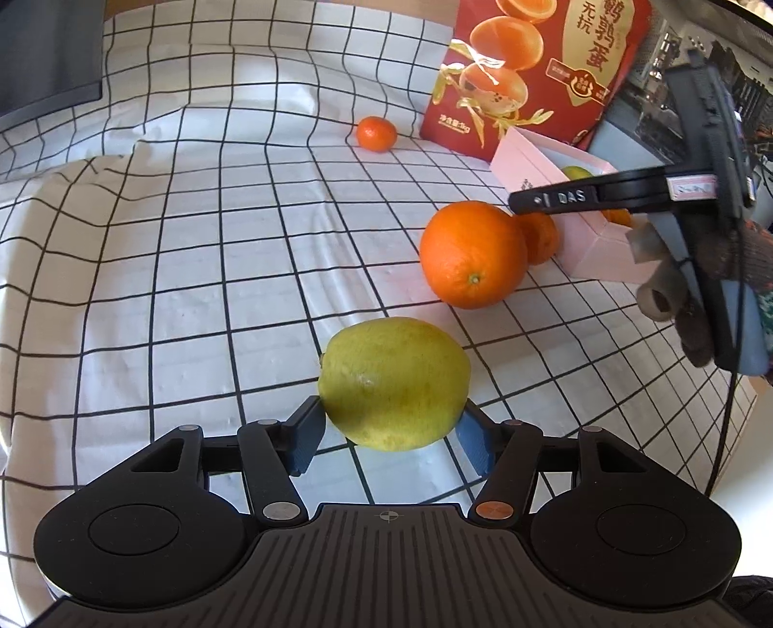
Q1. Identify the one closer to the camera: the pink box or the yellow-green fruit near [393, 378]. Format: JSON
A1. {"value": "yellow-green fruit"}

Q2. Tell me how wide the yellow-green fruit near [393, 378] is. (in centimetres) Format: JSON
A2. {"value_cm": 5.5}

